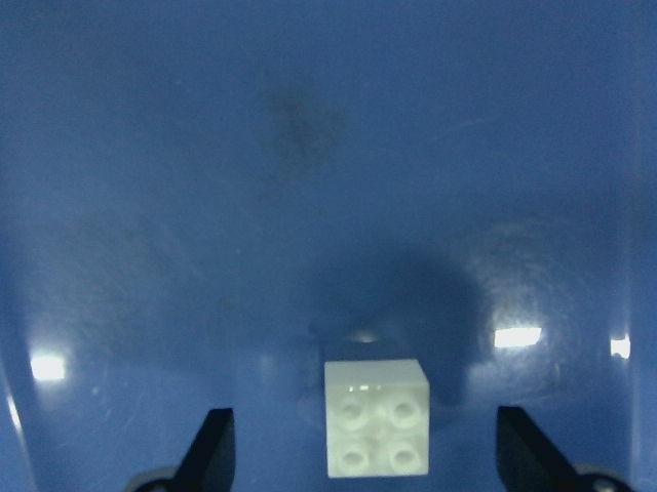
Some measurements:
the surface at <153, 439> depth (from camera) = 155 millimeters
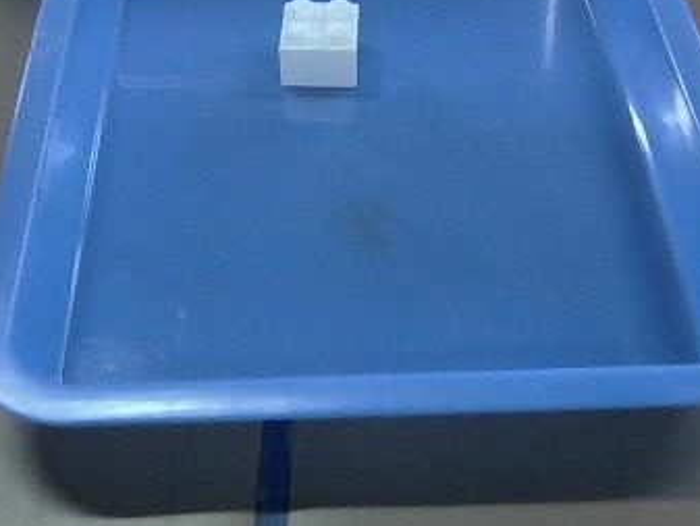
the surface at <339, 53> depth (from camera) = 400 millimeters
